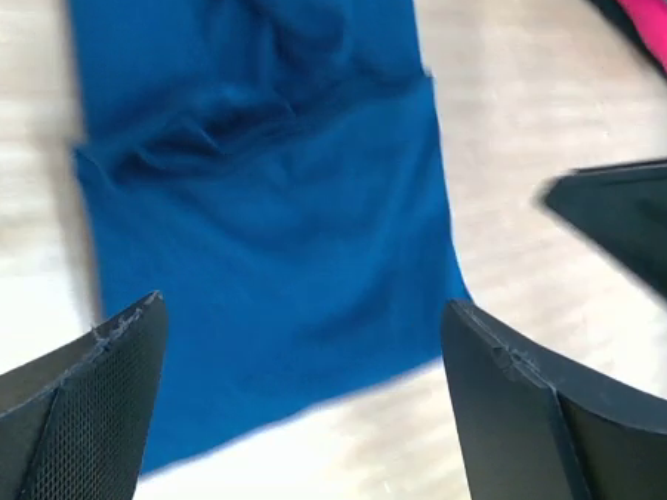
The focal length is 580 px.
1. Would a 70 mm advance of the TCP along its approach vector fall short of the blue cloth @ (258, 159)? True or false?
true
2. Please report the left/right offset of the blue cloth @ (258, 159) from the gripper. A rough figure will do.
left: 30 mm
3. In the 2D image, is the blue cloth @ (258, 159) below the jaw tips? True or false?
false
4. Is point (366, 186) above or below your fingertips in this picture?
above
